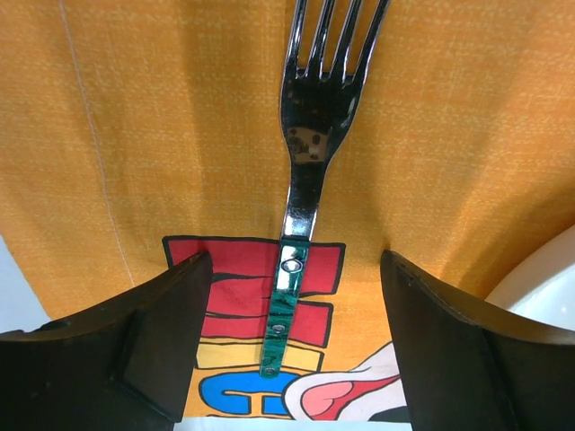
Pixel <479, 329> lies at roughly 2.7 inches from the camera.
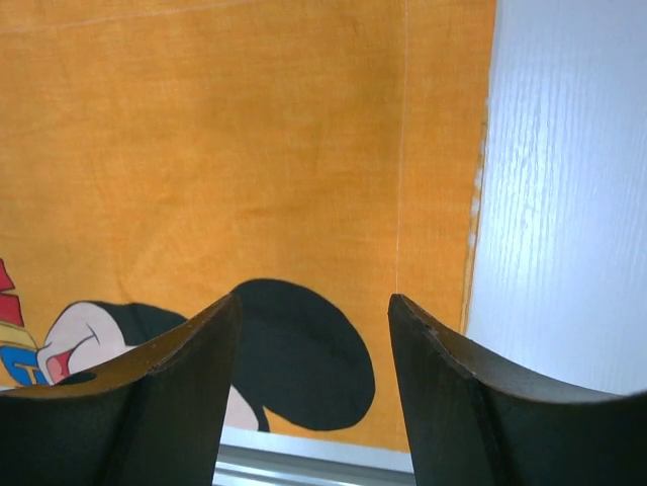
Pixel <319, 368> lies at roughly 13.4 inches from the camera.
